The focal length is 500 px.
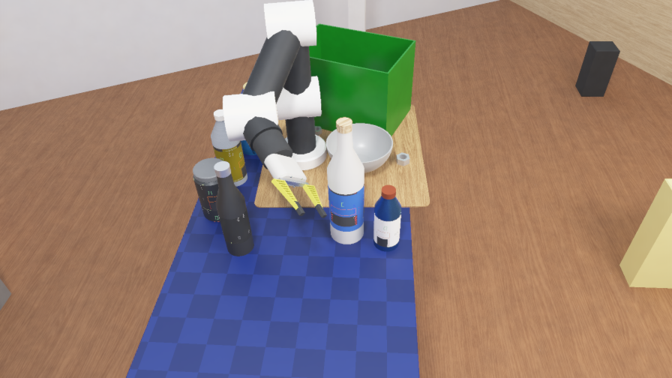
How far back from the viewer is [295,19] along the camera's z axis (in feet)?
3.523

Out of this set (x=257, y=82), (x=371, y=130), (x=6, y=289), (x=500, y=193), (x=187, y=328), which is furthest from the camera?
(x=500, y=193)

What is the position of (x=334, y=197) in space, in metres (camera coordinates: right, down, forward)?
(-0.002, 0.018, 1.038)

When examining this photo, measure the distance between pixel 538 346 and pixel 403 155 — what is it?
982mm

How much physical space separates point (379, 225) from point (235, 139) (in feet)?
1.162

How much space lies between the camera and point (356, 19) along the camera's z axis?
9.141ft

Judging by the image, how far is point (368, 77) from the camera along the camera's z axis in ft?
4.178

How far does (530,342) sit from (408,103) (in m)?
1.008

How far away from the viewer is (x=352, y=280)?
3.424 ft

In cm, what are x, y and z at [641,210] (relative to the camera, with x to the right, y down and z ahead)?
(140.2, 9.8, 230.3)

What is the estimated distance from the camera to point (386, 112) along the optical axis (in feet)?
4.312

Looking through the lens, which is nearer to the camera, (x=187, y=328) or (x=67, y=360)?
(x=187, y=328)

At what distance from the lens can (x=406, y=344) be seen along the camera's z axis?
3.048 feet

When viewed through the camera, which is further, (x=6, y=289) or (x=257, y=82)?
(x=6, y=289)

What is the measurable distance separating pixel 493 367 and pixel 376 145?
3.128 ft

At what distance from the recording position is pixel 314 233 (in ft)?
3.767

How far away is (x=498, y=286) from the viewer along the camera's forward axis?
2009 millimetres

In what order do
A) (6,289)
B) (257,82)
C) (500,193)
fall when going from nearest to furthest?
(257,82) < (6,289) < (500,193)

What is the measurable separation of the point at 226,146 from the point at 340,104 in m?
0.347

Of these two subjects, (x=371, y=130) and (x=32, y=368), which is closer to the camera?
(x=371, y=130)

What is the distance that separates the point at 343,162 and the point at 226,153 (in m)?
0.358

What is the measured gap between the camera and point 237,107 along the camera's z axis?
102.8 cm

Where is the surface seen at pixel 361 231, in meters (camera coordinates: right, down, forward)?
(0.058, 0.095, 1.120)
